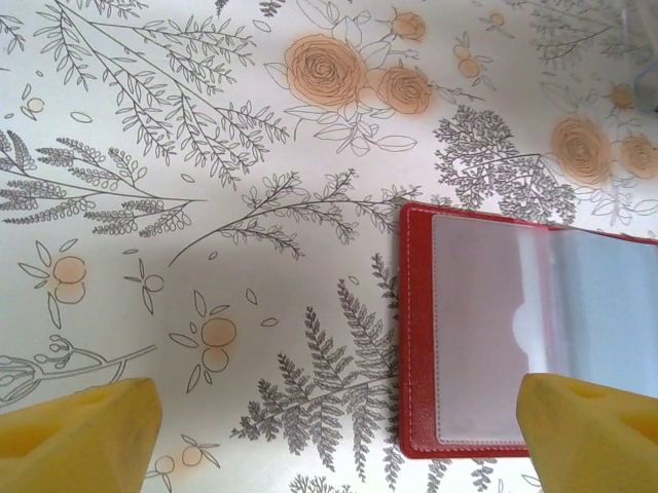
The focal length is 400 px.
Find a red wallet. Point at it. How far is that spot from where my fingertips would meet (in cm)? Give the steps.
Where the fingertips would meet: pixel (340, 393), depth: about 9.4 cm
Red wallet: pixel (463, 379), depth: about 16.5 cm
Ahead = object depth - fingertip depth = 16.5 - 9.4 = 7.1 cm
Right of the fingertips: about 5.2 cm
Down from the fingertips: about 2.0 cm
Distance = sqrt(ahead^2 + right^2 + down^2) = sqrt(7.1^2 + 5.2^2 + 2.0^2) = 9.0 cm
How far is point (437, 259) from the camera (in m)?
0.173
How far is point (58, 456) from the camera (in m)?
0.062
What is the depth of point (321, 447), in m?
0.152
